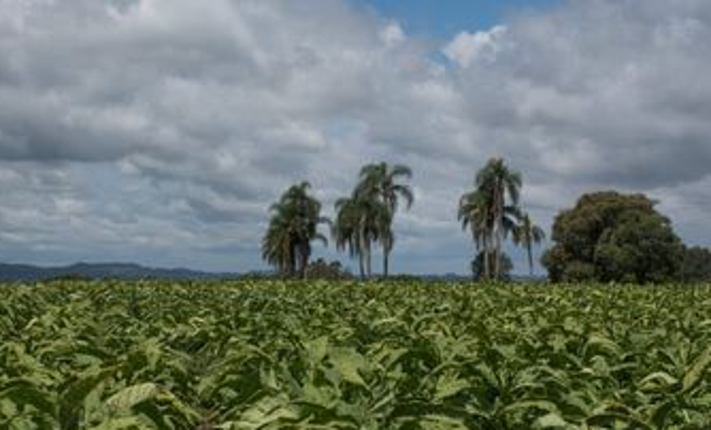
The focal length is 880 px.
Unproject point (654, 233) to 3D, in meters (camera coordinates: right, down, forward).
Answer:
(27.01, 1.69, 82.16)

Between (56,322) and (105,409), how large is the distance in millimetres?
7472

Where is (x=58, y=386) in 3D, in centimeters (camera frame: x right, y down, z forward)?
(-203, 118, 586)

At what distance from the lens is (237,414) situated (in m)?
6.37

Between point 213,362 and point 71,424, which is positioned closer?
point 71,424

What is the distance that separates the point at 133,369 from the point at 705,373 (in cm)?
442

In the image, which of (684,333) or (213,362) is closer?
(213,362)

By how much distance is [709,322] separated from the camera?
11.7m

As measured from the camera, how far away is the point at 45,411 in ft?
16.0

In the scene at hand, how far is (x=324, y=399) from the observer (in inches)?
213

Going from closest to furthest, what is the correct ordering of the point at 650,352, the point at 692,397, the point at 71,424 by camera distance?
1. the point at 71,424
2. the point at 692,397
3. the point at 650,352

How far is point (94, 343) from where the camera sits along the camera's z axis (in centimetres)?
848

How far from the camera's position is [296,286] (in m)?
30.5

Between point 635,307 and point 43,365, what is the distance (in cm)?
1290

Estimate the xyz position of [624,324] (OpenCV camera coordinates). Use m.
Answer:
(3.68, 1.52, 12.40)

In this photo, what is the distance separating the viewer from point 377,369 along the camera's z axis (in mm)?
7032

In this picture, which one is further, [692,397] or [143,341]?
[143,341]

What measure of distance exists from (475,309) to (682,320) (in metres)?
3.68

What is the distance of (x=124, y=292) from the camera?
2312 cm

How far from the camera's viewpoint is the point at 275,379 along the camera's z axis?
6707 millimetres

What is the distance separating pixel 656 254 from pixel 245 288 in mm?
62513

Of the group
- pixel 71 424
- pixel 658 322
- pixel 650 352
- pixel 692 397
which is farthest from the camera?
pixel 658 322

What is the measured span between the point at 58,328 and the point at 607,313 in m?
8.56
